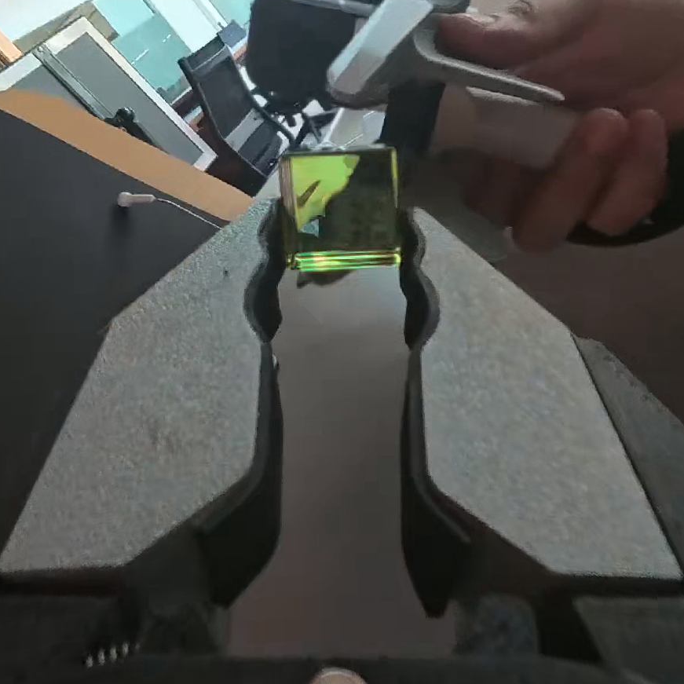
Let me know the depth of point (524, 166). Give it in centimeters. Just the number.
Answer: 22.0
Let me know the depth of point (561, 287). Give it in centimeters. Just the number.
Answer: 32.5
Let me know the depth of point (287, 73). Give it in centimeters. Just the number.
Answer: 28.2
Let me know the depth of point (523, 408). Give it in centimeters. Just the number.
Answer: 8.4
